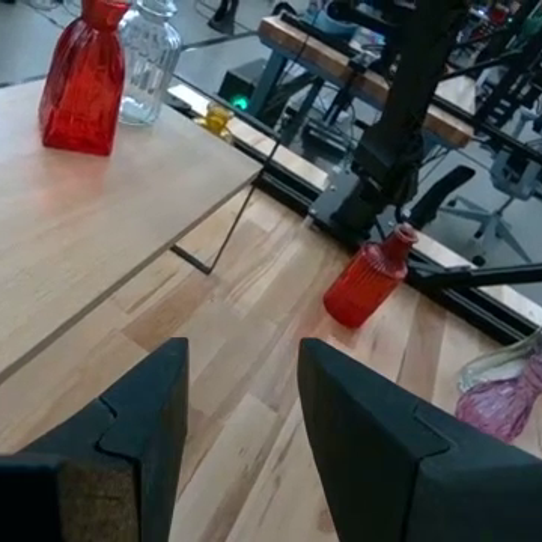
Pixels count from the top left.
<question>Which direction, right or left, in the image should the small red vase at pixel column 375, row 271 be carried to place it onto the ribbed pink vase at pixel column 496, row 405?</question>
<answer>right</answer>
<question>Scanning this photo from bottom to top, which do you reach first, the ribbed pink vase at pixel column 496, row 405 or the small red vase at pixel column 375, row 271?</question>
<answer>the ribbed pink vase</answer>
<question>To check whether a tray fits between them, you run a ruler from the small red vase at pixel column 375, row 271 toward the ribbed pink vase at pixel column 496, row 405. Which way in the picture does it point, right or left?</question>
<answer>right</answer>
